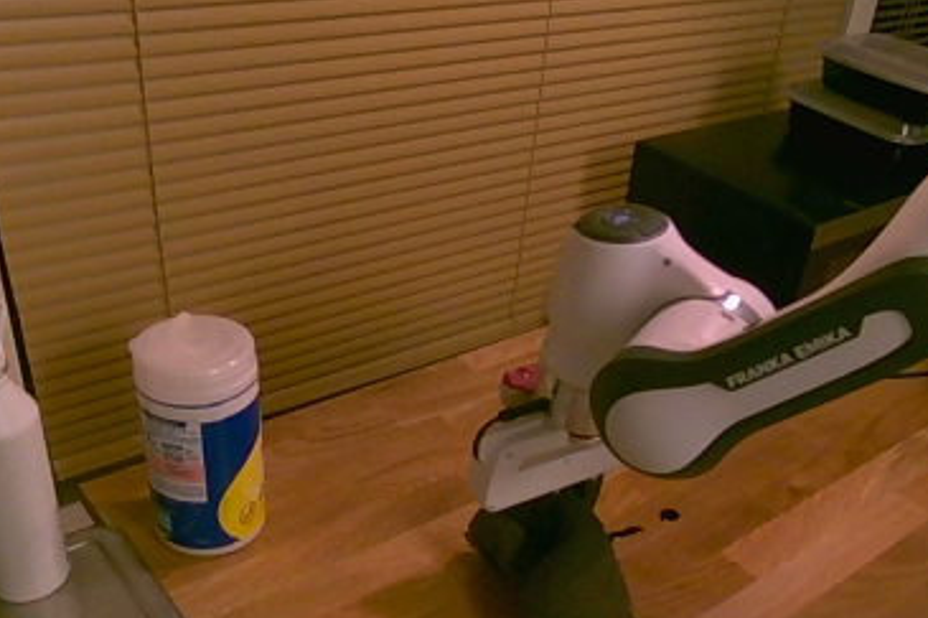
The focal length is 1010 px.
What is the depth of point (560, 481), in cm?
87.3
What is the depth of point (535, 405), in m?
0.82
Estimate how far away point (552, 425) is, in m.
0.83
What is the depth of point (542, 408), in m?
0.82
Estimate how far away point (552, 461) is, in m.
0.85
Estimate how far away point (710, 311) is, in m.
0.71
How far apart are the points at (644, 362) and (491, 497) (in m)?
0.23
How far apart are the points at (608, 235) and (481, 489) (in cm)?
24.2
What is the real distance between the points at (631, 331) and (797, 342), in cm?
16.9
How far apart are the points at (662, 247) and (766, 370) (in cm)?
14.4
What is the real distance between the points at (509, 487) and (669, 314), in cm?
21.1
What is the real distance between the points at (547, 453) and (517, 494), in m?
0.04
